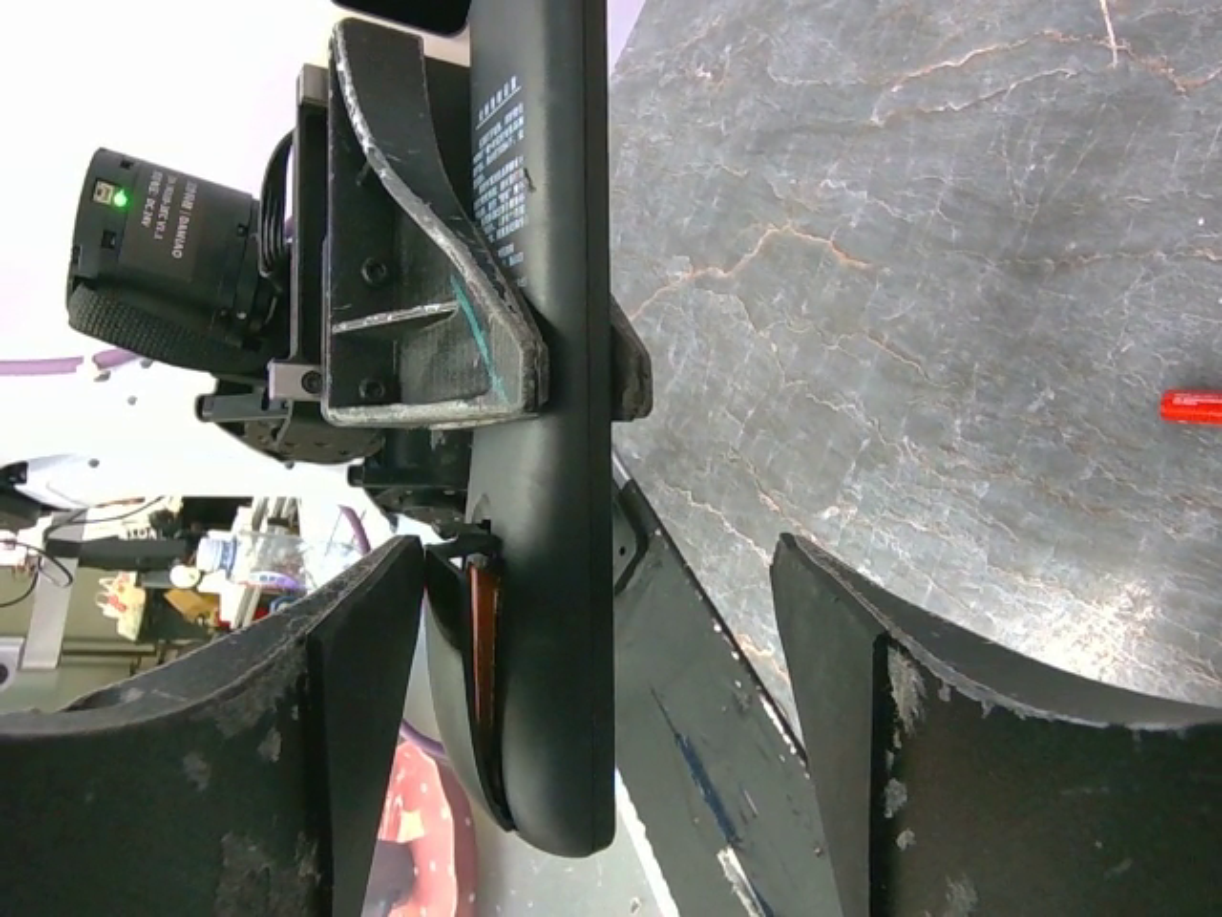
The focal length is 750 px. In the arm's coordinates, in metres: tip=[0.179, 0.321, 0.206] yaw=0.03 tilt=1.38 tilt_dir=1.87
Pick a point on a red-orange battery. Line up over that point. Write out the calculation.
Red-orange battery: at (1180, 405)
Going straight down, the gripper lands at: (596, 551)
Error right in the image ≈ 0.056 m
Error up in the image ≈ 0.059 m
Image right, in the arm's axes = (cos(yaw), sin(yaw)) = (cos(0.03), sin(0.03)) = (1.000, 0.030)
Image up, in the arm's axes = (-sin(yaw), cos(yaw)) = (-0.030, 1.000)
Move = error right × image right + error up × image up = 0.056 × (1.000, 0.030) + 0.059 × (-0.030, 1.000) = (0.054, 0.061) m
Target = tip + move = (0.179, 0.321) + (0.054, 0.061) = (0.233, 0.382) m
Distance to move = √(0.054² + 0.061²) = 0.081 m
Lined up before the move (within 0.02 m)? 0.081 ≥ 0.02, so no
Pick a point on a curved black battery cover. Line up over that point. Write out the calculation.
Curved black battery cover: at (541, 469)
Going straight down, the gripper lands at: (596, 551)
Error right in the image ≈ 0.005 m (measured parallel to the ground, though from here the point appears left of the landing spot)
Error up in the image ≈ 0.012 m
Image right, in the arm's axes = (cos(yaw), sin(yaw)) = (cos(0.03), sin(0.03)) = (1.000, 0.030)
Image up, in the arm's axes = (-sin(yaw), cos(yaw)) = (-0.030, 1.000)
Move = error right × image right + error up × image up = 0.005 × (1.000, 0.030) + 0.012 × (-0.030, 1.000) = (0.005, 0.012) m
Target = tip + move = (0.179, 0.321) + (0.005, 0.012) = (0.184, 0.333) m
Distance to move = √(0.005² + 0.012²) = 0.013 m
Lined up before the move (within 0.02 m)? 0.013 < 0.02, so yes
